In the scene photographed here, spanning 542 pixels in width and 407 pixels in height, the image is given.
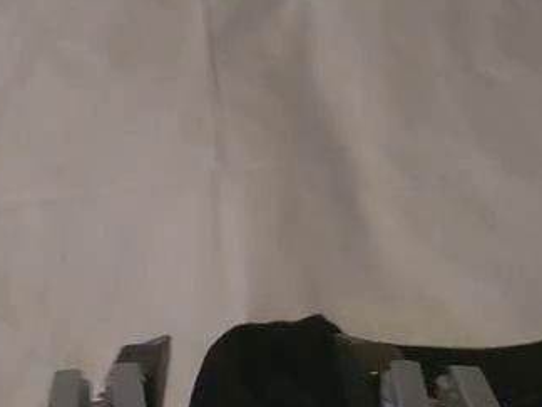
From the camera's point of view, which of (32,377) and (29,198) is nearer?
(32,377)

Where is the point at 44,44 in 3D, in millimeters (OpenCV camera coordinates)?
(-192, -135, 544)

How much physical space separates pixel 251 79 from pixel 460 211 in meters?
0.188

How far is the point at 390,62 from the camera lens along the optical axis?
0.536 metres

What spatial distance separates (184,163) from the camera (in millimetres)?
415

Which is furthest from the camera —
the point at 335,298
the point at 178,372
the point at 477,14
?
the point at 477,14

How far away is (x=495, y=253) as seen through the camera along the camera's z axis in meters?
0.377

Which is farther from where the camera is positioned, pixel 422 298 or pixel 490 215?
pixel 490 215

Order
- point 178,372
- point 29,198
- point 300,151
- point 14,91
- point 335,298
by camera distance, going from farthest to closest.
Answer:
point 14,91
point 300,151
point 29,198
point 335,298
point 178,372

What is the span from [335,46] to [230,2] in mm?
117

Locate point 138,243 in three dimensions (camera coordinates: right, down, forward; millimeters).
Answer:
(-75, 22, 364)

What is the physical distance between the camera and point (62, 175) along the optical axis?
0.410m

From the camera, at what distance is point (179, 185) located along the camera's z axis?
1.311 feet

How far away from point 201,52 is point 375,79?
0.138 metres

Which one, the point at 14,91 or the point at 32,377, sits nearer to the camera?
the point at 32,377

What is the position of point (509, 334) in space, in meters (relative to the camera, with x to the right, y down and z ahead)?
(0.116, 0.064, 0.333)

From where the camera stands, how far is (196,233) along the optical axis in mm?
368

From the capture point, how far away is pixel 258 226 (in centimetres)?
37.4

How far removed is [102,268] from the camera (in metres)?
0.350

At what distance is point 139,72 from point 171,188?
5.68 inches

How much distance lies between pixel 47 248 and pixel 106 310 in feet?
0.199

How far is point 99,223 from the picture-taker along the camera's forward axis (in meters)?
0.376

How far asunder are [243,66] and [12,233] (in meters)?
0.229
